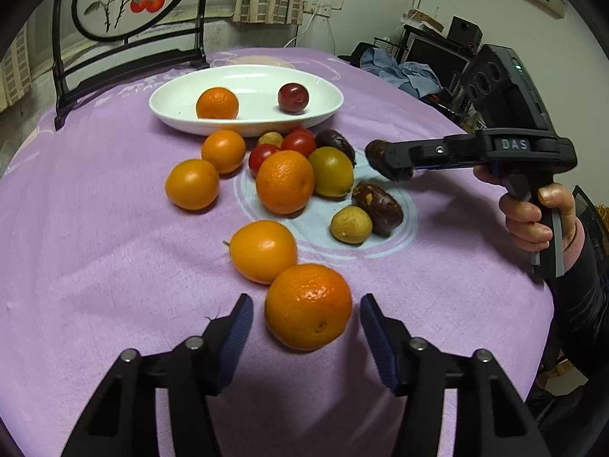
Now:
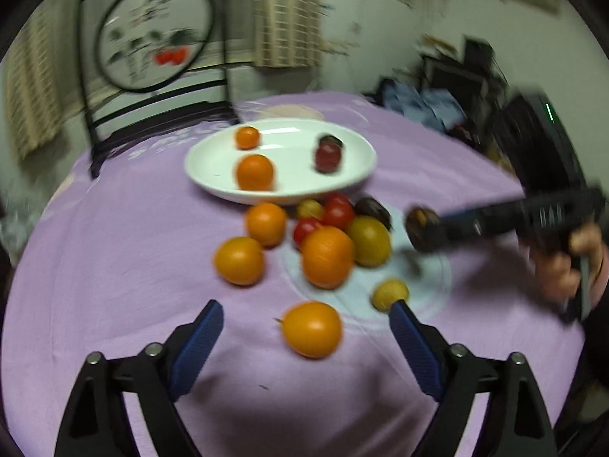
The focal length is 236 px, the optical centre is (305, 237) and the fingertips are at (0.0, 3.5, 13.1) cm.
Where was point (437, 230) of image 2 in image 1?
[399, 150]
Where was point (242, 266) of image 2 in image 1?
[194, 189]
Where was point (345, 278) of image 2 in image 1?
[303, 206]
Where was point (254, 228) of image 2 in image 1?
[211, 153]
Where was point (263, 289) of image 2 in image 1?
[216, 215]
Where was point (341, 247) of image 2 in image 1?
[300, 167]
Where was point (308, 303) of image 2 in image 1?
[258, 222]
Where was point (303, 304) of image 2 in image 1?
[252, 223]
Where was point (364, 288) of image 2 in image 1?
[323, 218]
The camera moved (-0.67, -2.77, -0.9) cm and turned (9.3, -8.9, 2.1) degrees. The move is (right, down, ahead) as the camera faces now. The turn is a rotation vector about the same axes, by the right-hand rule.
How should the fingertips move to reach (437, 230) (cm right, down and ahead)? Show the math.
Same point in image 1: (399, 150)
Lens distortion: too large to triangulate
Estimated depth: about 13.9 cm
Right of the camera: about 8.8 cm
Down from the camera: about -0.5 cm
Offset = (right, down, depth) - fingertips = (8.8, -0.5, 13.9) - (0.0, 3.5, 13.1) = (8.8, -4.0, 0.8) cm
Between the fingers? no
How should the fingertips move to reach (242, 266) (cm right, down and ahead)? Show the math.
Same point in image 1: (194, 189)
Lens distortion: too large to triangulate
Estimated depth: about 16.4 cm
Right of the camera = (x - centre x) * depth / focal length = (242 - 305) * 16.4 / 236 = -4.4 cm
Down from the camera = (y - centre y) * depth / focal length = (266 - 237) * 16.4 / 236 = 2.0 cm
Offset = (right, down, depth) - fingertips = (-4.4, 2.0, 16.4) - (0.0, 3.5, 13.1) = (-4.4, -1.5, 3.3) cm
Between the fingers? no
